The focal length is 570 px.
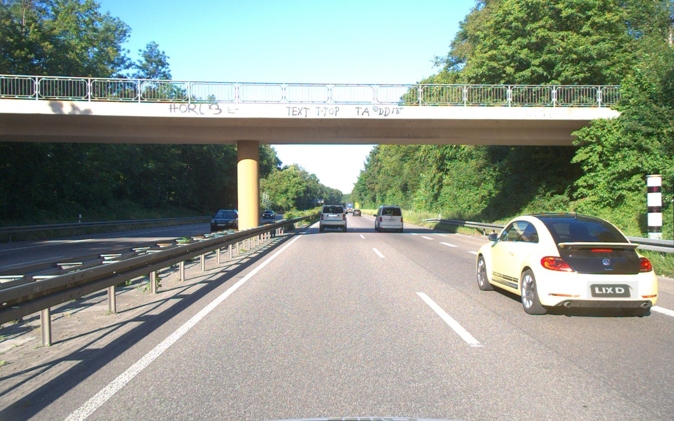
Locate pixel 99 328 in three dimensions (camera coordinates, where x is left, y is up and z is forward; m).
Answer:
(3.18, -1.52, 7.42)

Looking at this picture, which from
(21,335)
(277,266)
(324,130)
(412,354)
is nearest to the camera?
(412,354)

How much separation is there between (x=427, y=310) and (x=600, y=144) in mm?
19979

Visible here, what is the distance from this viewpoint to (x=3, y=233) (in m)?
20.3

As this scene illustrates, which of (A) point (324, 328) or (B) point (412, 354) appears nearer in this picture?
(B) point (412, 354)

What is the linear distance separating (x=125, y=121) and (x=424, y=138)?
14.2 meters

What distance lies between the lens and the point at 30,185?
120 feet

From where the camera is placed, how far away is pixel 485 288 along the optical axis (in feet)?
36.3

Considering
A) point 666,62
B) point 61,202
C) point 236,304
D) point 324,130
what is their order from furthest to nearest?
point 61,202
point 324,130
point 666,62
point 236,304

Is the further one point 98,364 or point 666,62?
point 666,62

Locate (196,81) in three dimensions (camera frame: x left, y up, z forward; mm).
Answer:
(6503, 5327, 25230)

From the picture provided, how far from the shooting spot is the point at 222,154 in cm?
7600

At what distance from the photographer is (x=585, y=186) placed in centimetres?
2653

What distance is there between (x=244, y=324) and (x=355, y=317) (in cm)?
157

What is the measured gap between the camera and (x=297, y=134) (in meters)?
27.7

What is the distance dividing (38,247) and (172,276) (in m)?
15.3

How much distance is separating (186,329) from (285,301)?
232 centimetres

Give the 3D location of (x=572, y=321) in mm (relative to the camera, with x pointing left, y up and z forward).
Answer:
(-2996, -1424, 7400)

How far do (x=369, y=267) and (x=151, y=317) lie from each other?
7.74 m

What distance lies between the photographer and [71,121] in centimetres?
2559

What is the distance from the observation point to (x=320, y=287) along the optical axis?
11.1 m

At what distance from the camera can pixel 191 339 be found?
659cm

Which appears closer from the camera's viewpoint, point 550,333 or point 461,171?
point 550,333
